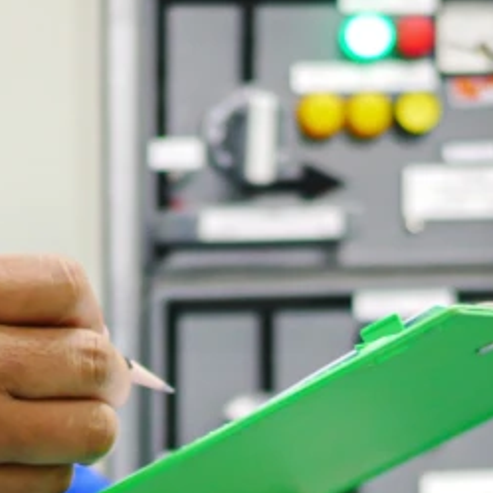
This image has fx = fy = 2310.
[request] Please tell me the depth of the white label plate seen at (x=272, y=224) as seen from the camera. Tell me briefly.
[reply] 1.3 meters.
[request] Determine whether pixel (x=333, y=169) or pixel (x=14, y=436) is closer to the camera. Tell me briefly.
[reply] Going with pixel (x=14, y=436).
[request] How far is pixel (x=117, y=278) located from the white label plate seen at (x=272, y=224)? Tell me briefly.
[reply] Looks like 0.1 meters.
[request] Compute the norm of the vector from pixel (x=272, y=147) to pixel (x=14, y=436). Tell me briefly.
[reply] Around 0.7 meters, point to point.
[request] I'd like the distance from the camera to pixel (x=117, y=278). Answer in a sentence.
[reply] Its depth is about 1.3 meters.
